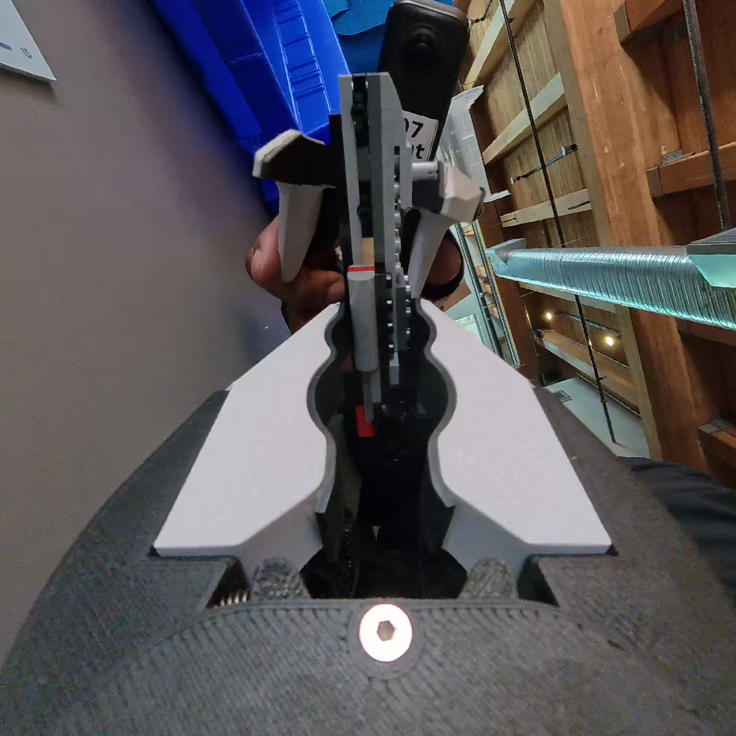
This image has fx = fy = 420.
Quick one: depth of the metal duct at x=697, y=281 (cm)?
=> 227.3 centimetres.
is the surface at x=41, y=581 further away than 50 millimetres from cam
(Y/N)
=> Y.
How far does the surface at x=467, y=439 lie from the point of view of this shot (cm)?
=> 8.2 centimetres.
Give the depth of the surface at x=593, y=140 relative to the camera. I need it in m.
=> 3.345 metres.
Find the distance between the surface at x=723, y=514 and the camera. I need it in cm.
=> 30.8 centimetres.
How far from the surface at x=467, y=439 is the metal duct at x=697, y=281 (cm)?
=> 290.5 centimetres.
